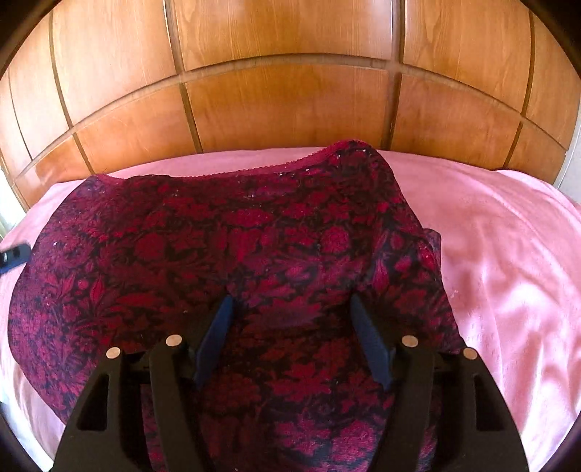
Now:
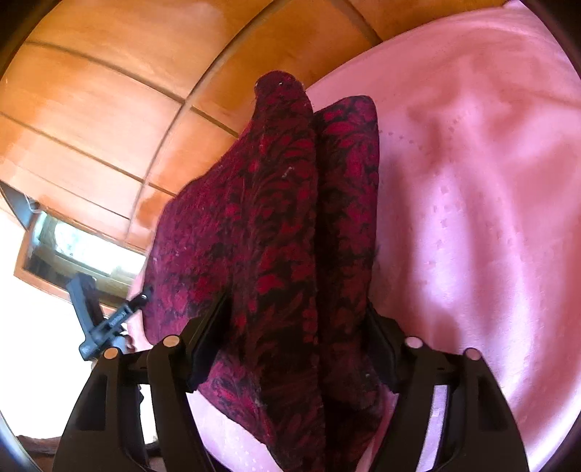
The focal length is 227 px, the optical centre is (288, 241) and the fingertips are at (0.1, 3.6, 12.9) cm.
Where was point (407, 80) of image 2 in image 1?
[440, 215]
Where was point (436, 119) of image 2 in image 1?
[469, 271]
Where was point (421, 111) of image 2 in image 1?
[456, 256]
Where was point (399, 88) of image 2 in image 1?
[433, 219]
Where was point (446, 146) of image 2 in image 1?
[475, 295]
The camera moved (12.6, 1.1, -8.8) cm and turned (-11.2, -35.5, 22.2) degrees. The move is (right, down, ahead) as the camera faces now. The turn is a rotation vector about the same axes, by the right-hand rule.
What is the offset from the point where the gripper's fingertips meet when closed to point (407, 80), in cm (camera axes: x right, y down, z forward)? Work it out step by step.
Same point in image 1: (440, 215)
Lens distortion: too large to triangulate
Depth ≈ 15.8 cm
Right of the camera ≈ 11.7 cm
Down from the camera ≈ -15.9 cm
From the fingertips = (right, down, depth) − fingertips = (11.7, -15.9, 15.8) − (0.1, 3.6, 12.9) = (11.6, -19.5, 2.9) cm
Between the fingers? no
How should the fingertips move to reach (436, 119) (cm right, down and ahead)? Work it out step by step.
Same point in image 1: (469, 271)
Lens distortion: too large to triangulate
Depth ≈ 12.1 cm
Right of the camera ≈ 10.8 cm
Down from the camera ≈ -8.9 cm
From the fingertips = (right, down, depth) − fingertips = (10.8, -8.9, 12.1) − (0.1, 3.6, 12.9) = (10.7, -12.5, -0.8) cm
Between the fingers? no
